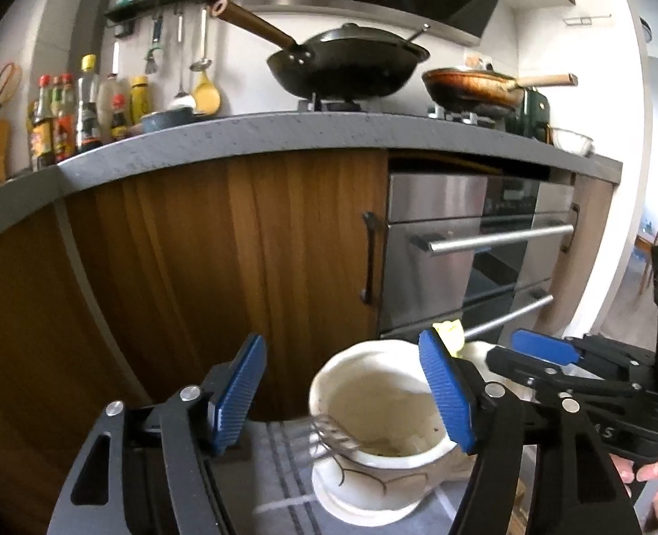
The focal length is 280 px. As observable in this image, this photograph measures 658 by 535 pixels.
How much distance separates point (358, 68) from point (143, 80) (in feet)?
2.055

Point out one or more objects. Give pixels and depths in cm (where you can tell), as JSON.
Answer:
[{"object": "cream ceramic pot", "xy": [380, 425]}, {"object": "rusty pan", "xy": [476, 87], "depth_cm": 53.5}, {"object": "metal fork", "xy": [332, 434], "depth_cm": 11.4}, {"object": "grey countertop", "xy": [275, 136], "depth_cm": 28.5}, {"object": "black wok", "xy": [343, 65], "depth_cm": 43.8}]

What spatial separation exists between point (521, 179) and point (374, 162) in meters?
0.341

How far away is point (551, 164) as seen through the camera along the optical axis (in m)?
0.425

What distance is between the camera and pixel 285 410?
21.19 inches

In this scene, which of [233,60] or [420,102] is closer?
[233,60]

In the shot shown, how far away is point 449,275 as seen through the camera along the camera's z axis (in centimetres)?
50.1

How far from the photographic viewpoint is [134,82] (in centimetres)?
53.8

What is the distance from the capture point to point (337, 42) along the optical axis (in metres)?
0.397

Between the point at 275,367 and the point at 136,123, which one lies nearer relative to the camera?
the point at 275,367

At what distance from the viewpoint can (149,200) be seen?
29.5cm

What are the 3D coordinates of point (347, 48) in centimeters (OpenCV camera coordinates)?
(2.8, -40.3, 40.7)

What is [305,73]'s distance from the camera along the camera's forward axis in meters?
0.460

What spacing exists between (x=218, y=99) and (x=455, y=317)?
0.856m

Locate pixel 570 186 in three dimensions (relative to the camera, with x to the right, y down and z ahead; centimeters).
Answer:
(63.2, -21.4, 51.7)

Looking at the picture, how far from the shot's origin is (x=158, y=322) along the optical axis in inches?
14.61

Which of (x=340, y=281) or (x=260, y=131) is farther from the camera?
(x=340, y=281)

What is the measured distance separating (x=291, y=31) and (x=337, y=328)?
2.880 ft
